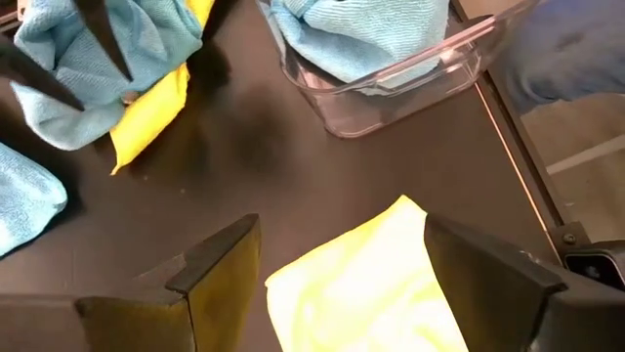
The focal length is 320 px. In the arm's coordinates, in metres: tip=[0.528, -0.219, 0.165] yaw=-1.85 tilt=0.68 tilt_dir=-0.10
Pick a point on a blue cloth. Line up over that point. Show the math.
Blue cloth: pixel (59, 59)
Spot straight below the gripper: (356, 261)
Error right in the picture ≈ -0.213 m
Error up in the picture ≈ 0.145 m
Picture right, in the arm's axes = (cos(yaw), sin(yaw)) = (cos(-1.85), sin(-1.85)) = (-0.276, -0.961)
Picture up, in the arm's axes = (-sin(yaw), cos(yaw)) = (0.961, -0.276)
Move = error right × picture right + error up × picture up = -0.213 × (-0.276, -0.961) + 0.145 × (0.961, -0.276) = (0.198, 0.165) m
Target = tip + move = (0.528, -0.219) + (0.198, 0.165) = (0.726, -0.054) m
Distance to move = √(0.198² + 0.165²) = 0.258 m
Lined up to begin with (within 0.02 m)? 0.258 ≥ 0.02, so no
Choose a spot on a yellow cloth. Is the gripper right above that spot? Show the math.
Yellow cloth: pixel (361, 292)
Spot straight below the gripper: (356, 261)
Error right in the picture ≈ 0.003 m
Error up in the picture ≈ -0.022 m
Picture right, in the arm's axes = (cos(yaw), sin(yaw)) = (cos(-1.85), sin(-1.85)) = (-0.276, -0.961)
Picture up, in the arm's axes = (-sin(yaw), cos(yaw)) = (0.961, -0.276)
Move = error right × picture right + error up × picture up = 0.003 × (-0.276, -0.961) + (-0.022) × (0.961, -0.276) = (-0.022, 0.003) m
Target = tip + move = (0.528, -0.219) + (-0.022, 0.003) = (0.506, -0.216) m
Distance to move = √((-0.022)² + 0.003²) = 0.022 m
Lined up (within 0.02 m)? 0.022 ≥ 0.02, so no
